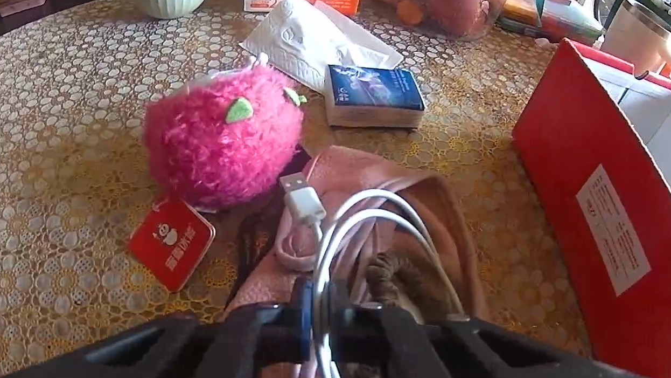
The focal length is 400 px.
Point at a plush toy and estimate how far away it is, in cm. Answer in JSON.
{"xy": [223, 137], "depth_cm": 19.0}
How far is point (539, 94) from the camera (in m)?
0.279
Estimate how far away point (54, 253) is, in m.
0.211
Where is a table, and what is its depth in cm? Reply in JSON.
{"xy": [9, 160], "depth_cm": 24.9}
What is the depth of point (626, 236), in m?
0.189
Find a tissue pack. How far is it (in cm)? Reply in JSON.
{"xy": [375, 94], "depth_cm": 29.9}
